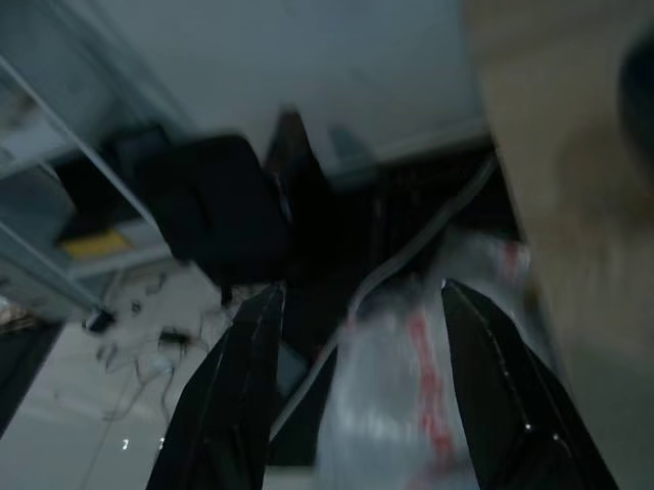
(1) For the log: distance between the spot at pixel [453, 350] and the spot at pixel [516, 193]? Measure in inches. Format: JSON
Solution: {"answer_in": 7.0}
(2) Is it the spot at pixel [225, 403] or the spot at pixel [453, 350] that's farther from the camera? Format: JSON
Solution: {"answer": "spot at pixel [453, 350]"}
(3) What is the depth value of the spot at pixel [516, 193]? Measure in inches. Format: JSON
Solution: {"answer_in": 9.8}
(4) Tell me the distance from the viewpoint to the spot at pixel [498, 360]. Measure in inches. Format: JSON
Solution: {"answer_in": 3.0}
(5) what is distance of the spot at pixel [472, 248] to the camera
Measure in inches. Format: JSON
Solution: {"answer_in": 32.8}
(6) What's the distance to the spot at pixel [553, 472] from the camera position? Measure in inches. Format: JSON
Solution: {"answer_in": 2.5}
